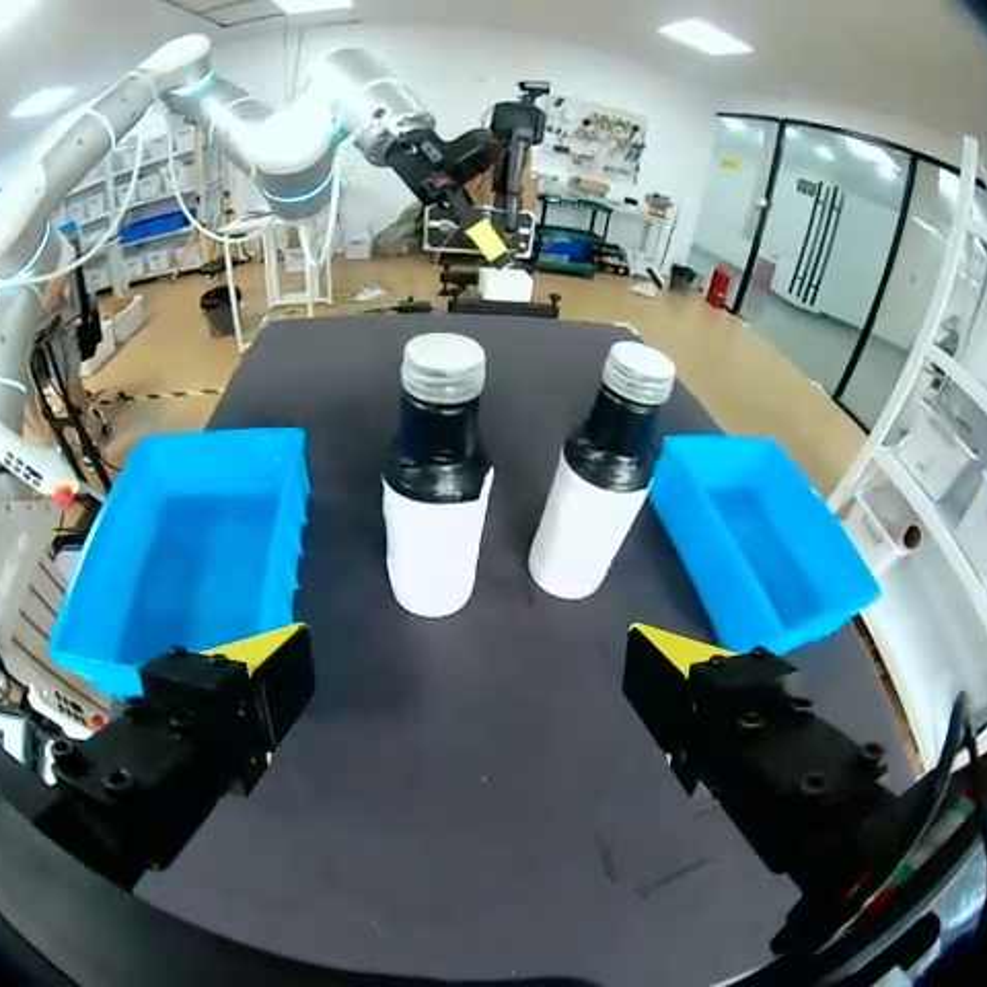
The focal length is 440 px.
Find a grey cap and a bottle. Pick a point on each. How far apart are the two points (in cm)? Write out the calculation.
Grey cap: pixel (441, 360), depth ≈ 19.2 cm
Bottle: pixel (609, 453), depth ≈ 25.1 cm
Difference across the image ≈ 10.1 cm
Depth difference = 25.1 - 19.2 = 5.9 cm
Total distance = √(difference across the image² + depth difference²) = √(10.1² + 5.9²) = 11.7 cm
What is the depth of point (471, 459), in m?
0.230
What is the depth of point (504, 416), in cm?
51.4
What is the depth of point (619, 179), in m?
3.594
